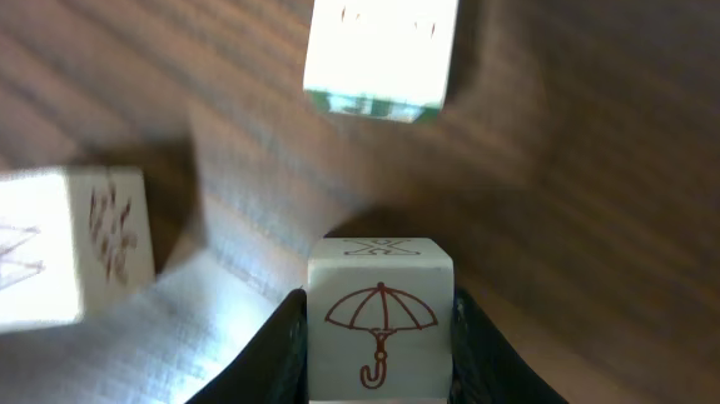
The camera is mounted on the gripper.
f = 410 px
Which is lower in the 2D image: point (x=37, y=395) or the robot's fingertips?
point (x=37, y=395)
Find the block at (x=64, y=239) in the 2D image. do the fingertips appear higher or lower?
lower
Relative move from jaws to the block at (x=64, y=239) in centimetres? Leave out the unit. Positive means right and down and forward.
-6.2, -2.6, -0.4
